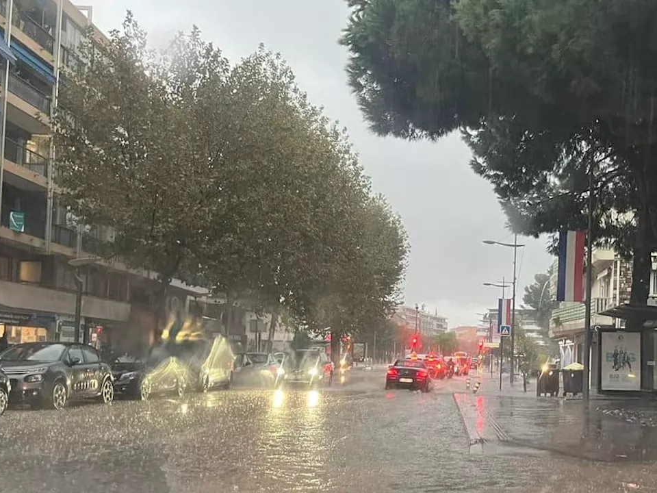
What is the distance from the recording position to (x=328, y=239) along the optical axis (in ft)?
113

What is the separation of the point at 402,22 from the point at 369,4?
1.33 metres

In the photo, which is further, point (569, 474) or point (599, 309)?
point (599, 309)

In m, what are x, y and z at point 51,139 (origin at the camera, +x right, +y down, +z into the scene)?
(-9.52, -3.68, 29.05)

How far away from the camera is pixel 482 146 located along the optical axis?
23.8m

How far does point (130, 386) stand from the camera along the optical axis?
22998 millimetres

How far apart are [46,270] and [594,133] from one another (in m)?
25.0

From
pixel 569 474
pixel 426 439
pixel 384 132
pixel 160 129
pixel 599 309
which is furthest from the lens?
pixel 599 309

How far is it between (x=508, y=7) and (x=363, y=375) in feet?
140

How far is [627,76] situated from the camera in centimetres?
1596

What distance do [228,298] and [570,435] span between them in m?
25.8

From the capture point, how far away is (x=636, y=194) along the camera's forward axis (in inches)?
1052

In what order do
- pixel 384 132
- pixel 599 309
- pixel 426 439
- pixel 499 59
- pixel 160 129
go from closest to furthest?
pixel 426 439 → pixel 499 59 → pixel 384 132 → pixel 160 129 → pixel 599 309

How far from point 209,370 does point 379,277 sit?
20.4m

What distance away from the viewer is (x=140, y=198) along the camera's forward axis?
27378 mm

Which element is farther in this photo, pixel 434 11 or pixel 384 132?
pixel 384 132

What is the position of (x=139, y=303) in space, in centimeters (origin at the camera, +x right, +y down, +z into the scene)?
(-1102, 334, 4925)

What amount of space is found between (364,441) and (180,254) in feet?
58.3

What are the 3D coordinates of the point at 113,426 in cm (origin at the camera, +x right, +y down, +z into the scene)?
(-379, 319, 1489)

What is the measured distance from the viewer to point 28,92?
3425 centimetres

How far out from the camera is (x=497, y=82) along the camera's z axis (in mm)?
18405

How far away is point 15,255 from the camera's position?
35.1 metres

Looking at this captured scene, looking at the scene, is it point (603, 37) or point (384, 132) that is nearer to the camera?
point (603, 37)
